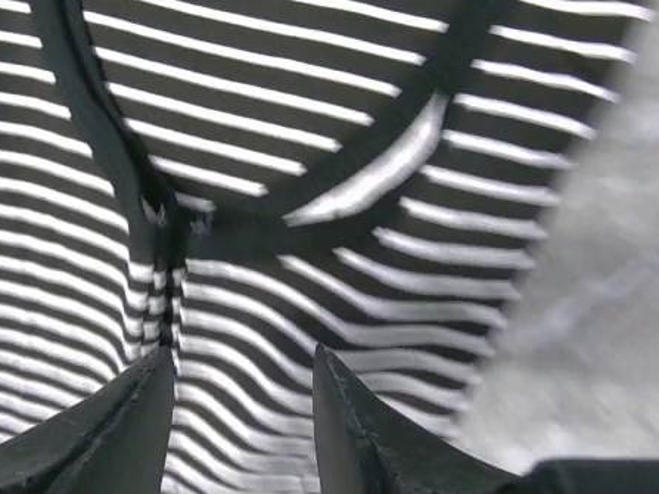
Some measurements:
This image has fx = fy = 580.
The striped fabric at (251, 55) sits 3.7 in from the gripper's fingertips.
